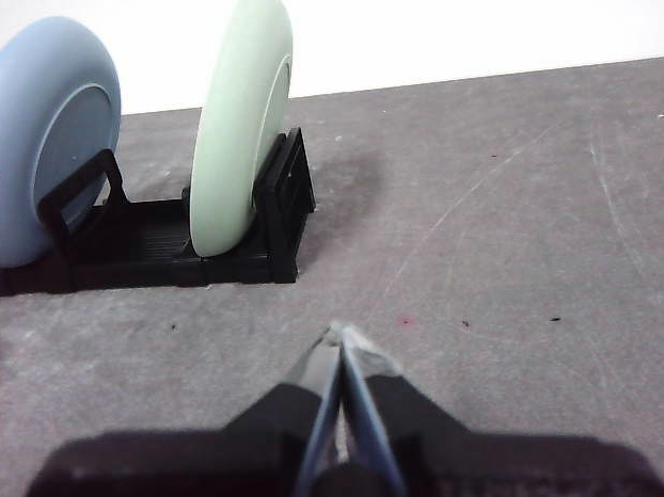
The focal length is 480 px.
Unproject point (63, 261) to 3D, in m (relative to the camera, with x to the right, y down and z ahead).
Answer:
(-0.205, 0.010, 0.375)

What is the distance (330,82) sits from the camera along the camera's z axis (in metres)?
0.752

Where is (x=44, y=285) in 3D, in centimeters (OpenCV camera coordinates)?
(-22.8, 2.9, 38.9)

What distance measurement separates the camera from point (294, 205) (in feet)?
1.253

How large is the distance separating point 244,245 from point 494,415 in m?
0.206

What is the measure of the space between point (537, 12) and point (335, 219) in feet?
1.564

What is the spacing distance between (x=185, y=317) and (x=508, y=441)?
12.33 inches

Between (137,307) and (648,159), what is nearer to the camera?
(137,307)

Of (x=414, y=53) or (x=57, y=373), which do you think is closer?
(x=57, y=373)

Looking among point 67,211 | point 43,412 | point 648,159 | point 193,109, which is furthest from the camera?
point 193,109

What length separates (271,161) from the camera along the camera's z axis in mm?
345

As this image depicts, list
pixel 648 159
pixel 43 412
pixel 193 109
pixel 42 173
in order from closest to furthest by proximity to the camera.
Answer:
pixel 43 412 < pixel 42 173 < pixel 648 159 < pixel 193 109

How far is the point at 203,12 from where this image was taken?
0.710 meters

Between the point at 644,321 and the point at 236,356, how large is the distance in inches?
9.62

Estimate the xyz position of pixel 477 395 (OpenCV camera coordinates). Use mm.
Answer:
(77, 78, 254)

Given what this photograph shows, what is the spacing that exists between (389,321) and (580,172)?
25.5 centimetres

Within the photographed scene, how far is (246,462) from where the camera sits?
0.176 ft

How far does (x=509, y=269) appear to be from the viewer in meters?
0.335

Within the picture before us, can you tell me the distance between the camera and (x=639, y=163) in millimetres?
431

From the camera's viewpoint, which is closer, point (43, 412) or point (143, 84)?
point (43, 412)

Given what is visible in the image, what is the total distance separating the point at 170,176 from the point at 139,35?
31.3 centimetres

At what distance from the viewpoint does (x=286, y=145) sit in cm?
37.8

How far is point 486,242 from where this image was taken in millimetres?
365
